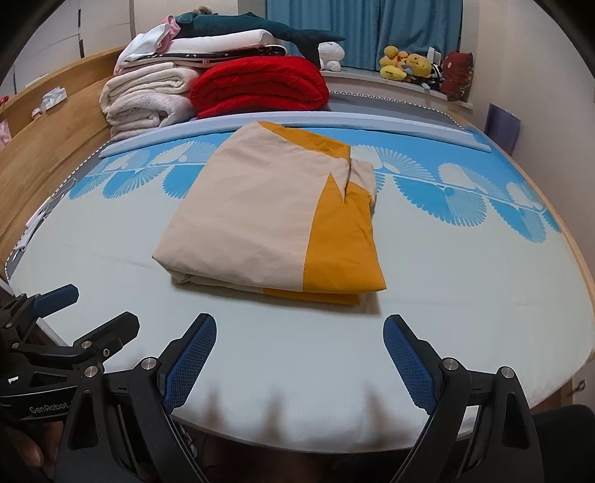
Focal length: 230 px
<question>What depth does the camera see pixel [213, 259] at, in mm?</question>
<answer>258</answer>
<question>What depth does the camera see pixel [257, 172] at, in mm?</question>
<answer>361</answer>
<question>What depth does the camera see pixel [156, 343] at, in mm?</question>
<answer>245</answer>
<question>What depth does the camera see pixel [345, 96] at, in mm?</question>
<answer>1038</answer>
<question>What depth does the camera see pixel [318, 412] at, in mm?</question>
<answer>198</answer>
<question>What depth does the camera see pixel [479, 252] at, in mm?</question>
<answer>337</answer>
